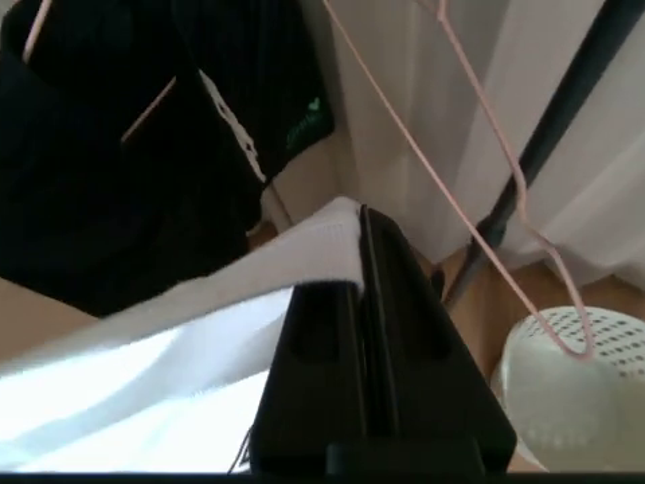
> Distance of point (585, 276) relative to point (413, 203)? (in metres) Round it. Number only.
0.51
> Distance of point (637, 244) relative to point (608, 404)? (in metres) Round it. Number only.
0.50
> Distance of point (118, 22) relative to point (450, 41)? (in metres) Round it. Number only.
0.40
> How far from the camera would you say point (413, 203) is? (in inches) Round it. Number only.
42
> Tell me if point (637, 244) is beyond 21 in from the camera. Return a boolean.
True
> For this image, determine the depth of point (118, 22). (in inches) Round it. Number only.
15
